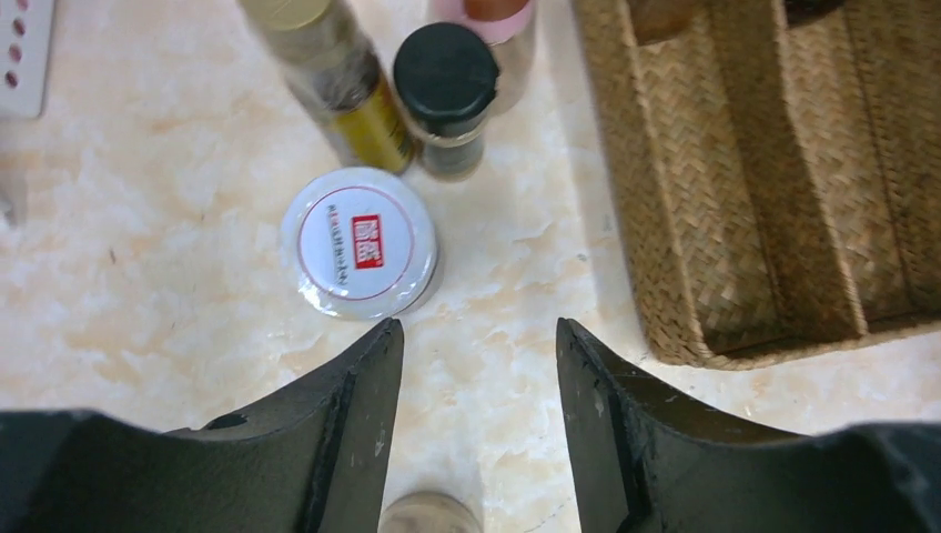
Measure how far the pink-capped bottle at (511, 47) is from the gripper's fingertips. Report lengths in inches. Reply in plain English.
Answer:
roughly 5.1 inches
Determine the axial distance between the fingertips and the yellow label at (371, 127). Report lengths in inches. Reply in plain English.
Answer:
3.7 inches more.
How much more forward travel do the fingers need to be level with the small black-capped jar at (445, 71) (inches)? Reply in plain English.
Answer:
It's 3.7 inches.
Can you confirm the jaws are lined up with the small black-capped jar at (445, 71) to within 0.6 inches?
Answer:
no
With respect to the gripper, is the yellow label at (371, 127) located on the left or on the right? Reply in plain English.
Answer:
Left, judging by the image.
